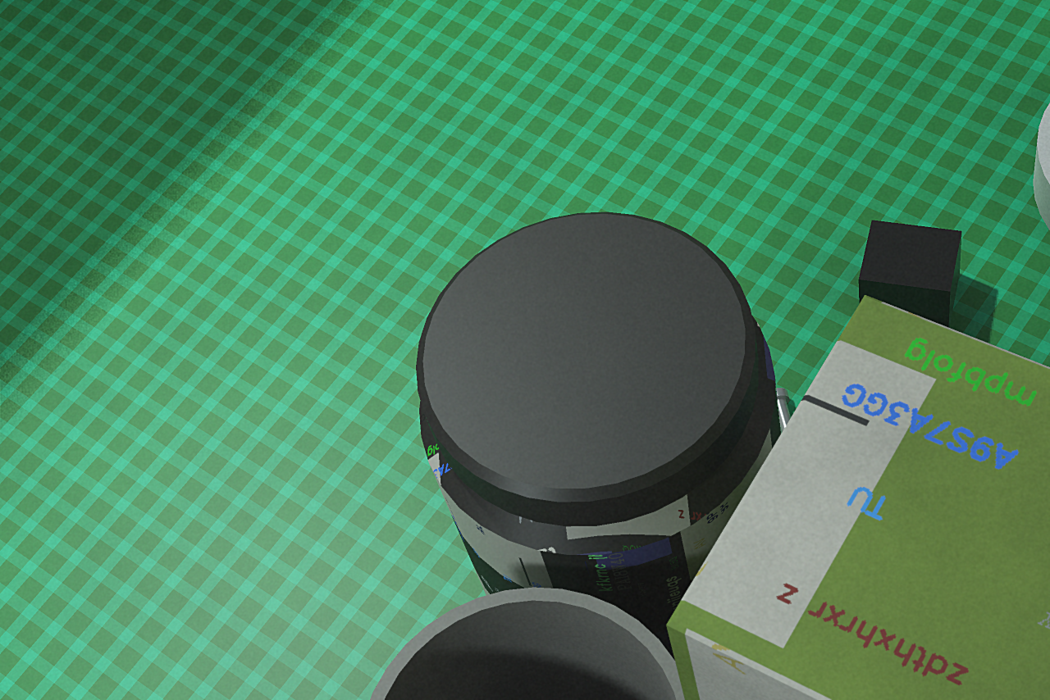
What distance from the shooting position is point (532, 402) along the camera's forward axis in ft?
1.278

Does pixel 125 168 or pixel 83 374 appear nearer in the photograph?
pixel 83 374

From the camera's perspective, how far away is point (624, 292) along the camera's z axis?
0.401 m

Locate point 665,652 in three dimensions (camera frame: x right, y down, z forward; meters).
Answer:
(0.029, 0.061, 0.377)

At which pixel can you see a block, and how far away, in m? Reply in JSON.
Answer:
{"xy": [912, 269], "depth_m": 0.524}

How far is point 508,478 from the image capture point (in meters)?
0.381

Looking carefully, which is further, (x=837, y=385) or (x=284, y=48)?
(x=284, y=48)

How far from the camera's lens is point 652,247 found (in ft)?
1.331

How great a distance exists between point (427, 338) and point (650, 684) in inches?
3.49

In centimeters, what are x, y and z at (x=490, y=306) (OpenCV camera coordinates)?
(-0.7, -0.9, 40.4)

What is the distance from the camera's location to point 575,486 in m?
0.377

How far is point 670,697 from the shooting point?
386 mm

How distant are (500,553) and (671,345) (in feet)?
0.197

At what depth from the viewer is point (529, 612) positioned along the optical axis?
393mm

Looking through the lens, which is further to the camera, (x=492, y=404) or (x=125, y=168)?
(x=125, y=168)

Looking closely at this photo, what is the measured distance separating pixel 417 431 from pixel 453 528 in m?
0.035

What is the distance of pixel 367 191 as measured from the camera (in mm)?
600

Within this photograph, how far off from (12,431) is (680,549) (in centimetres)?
26.0
